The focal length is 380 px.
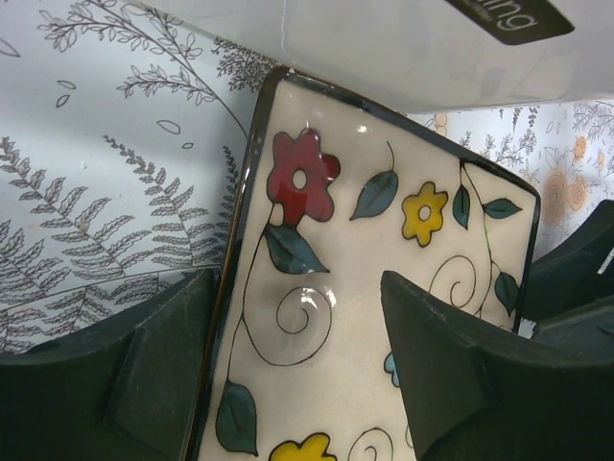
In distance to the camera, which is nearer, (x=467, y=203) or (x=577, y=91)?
(x=577, y=91)

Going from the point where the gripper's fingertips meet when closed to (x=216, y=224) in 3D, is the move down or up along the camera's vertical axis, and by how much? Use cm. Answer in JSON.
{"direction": "up", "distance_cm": 2.2}

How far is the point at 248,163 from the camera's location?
13.7 centimetres

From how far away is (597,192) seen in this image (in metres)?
0.34

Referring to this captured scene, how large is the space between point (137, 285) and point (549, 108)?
1.008 feet

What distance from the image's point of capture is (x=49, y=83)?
118mm

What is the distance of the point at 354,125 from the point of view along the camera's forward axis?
0.16m

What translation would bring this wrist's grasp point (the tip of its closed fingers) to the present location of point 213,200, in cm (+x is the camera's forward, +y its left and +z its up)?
(0.1, 3.3, 3.1)

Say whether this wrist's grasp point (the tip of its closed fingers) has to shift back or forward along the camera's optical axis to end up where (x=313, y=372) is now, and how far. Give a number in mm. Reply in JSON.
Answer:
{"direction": "forward", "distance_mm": 20}

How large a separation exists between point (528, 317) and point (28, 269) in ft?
0.95

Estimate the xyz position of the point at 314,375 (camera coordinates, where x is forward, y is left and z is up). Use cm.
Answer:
(17.0, -0.7, -6.4)

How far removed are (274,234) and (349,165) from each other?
0.05m

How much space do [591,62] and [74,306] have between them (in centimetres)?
16.9

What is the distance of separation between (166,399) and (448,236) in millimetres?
163

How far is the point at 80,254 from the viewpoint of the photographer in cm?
12.7

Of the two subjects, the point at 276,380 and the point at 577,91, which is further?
the point at 276,380

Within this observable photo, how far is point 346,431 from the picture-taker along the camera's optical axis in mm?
184

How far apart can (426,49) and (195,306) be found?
4.22 inches

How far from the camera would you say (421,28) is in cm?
9.5

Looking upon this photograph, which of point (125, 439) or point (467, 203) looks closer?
point (125, 439)

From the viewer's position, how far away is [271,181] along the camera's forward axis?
143 millimetres

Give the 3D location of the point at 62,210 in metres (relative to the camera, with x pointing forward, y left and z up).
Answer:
(0.123, 0.078, 0.008)

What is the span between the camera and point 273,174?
144mm

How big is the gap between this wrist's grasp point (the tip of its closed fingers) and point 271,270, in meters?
0.01

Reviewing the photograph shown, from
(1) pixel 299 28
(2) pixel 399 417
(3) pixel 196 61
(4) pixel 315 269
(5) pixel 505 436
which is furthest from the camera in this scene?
(2) pixel 399 417

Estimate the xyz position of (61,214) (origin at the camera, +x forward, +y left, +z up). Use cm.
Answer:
(12.3, 7.9, 0.6)

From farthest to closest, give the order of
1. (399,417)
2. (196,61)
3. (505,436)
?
(399,417) → (196,61) → (505,436)
